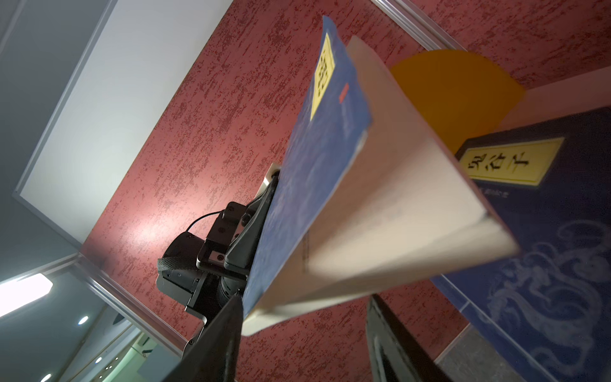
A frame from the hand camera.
the yellow label at (516, 163) from gripper fingertips	0.178 m
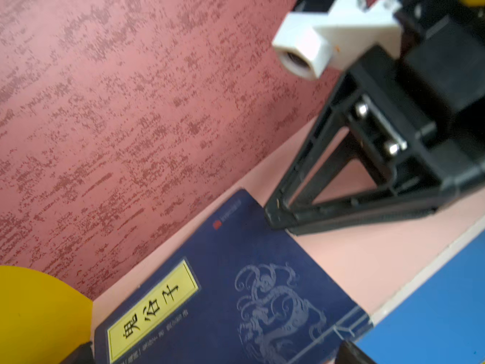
the yellow label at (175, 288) from gripper fingertips	0.115 m
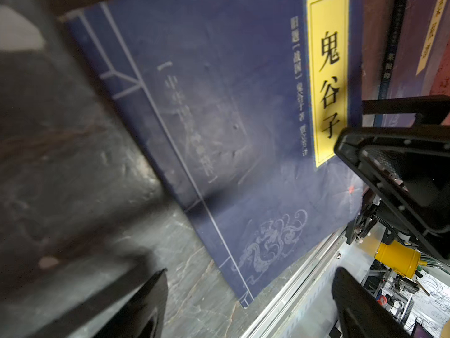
the yellow label at (328, 11) from gripper fingertips	0.125 m
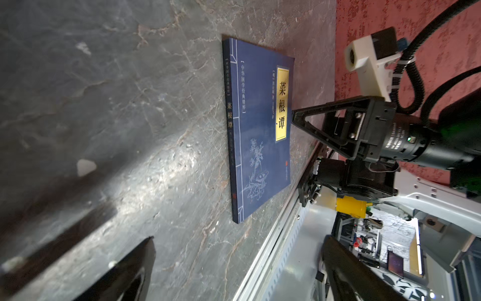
the navy book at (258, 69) from gripper fingertips	0.168 m
